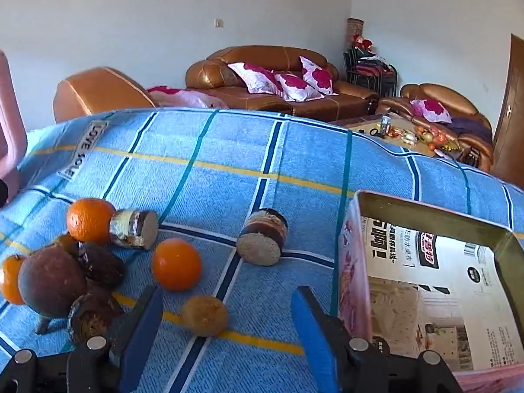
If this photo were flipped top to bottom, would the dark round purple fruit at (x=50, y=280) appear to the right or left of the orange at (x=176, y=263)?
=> left
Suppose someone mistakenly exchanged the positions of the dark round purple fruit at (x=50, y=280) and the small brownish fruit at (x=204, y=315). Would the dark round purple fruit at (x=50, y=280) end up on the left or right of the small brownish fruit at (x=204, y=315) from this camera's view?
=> right
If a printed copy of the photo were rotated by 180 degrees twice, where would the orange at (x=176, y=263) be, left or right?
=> left
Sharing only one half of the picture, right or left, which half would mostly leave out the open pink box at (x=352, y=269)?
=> left
